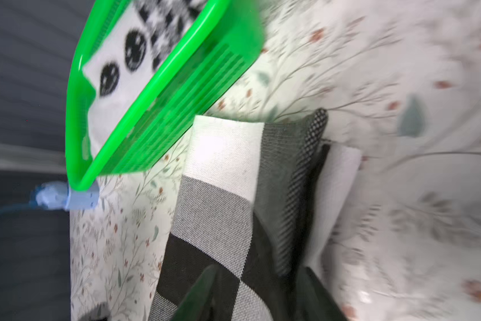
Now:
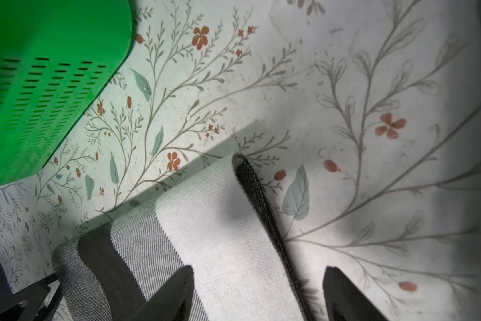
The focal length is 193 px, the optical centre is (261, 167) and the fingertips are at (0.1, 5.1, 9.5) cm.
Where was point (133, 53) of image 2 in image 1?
[258, 60]
